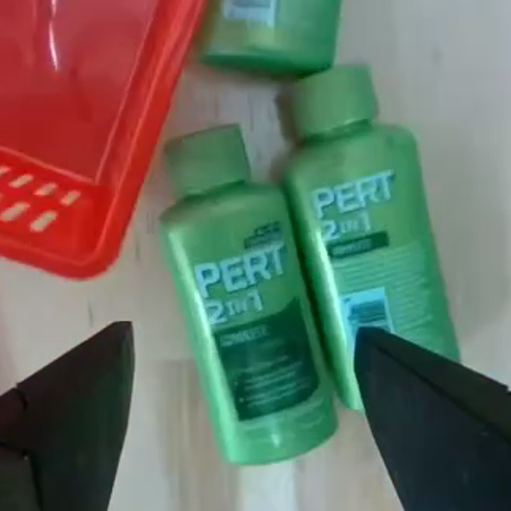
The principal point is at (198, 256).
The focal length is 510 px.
how far is the green bottle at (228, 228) from the camera along each axis (x forward, y right, z down)? give three numbers in cm.

(14.3, 0.8, -0.8)

